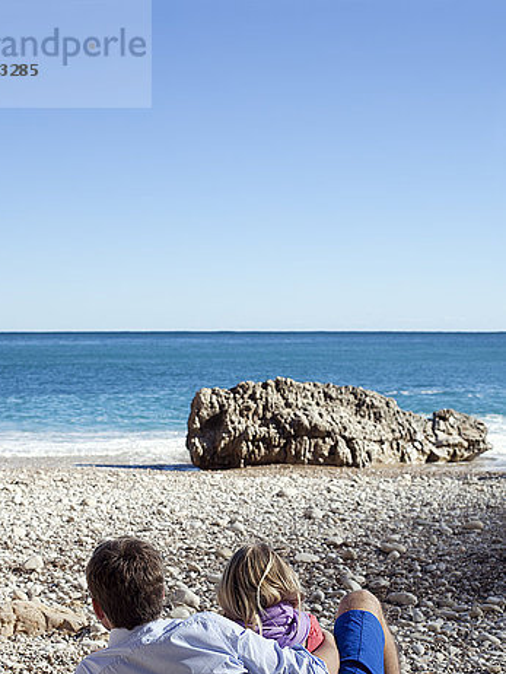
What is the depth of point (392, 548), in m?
7.348
